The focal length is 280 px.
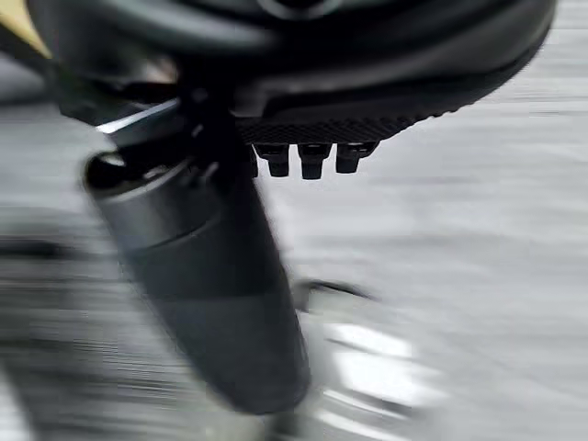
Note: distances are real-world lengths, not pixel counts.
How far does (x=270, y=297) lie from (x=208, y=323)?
0.017 metres

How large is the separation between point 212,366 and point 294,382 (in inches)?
1.21

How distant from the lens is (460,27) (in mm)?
41

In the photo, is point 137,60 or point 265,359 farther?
point 265,359

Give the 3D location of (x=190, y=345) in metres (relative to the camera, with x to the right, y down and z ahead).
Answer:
(-0.028, 0.032, 0.076)

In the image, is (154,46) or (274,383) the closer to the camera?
(154,46)

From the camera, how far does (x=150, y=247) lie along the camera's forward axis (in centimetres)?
5.5

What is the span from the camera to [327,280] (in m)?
0.607

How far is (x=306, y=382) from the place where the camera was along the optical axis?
4.29 inches

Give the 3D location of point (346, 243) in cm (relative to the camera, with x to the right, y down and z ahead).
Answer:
(11.9, 3.2, 61.4)

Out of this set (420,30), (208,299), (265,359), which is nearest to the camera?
(420,30)

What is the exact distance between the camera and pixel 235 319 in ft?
0.235

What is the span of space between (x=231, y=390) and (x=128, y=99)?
9.0 cm

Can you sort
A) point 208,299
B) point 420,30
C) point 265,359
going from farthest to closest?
point 265,359 > point 208,299 > point 420,30

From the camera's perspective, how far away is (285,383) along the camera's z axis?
95mm

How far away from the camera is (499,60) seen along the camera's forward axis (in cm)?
4.9

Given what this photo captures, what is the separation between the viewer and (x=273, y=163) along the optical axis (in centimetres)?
15.0

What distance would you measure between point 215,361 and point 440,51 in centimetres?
8.9

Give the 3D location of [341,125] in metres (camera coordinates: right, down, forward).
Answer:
(0.011, -0.023, 0.062)

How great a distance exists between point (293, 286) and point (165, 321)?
55.8cm

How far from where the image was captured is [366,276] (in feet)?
1.967

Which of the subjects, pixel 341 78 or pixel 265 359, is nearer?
pixel 341 78
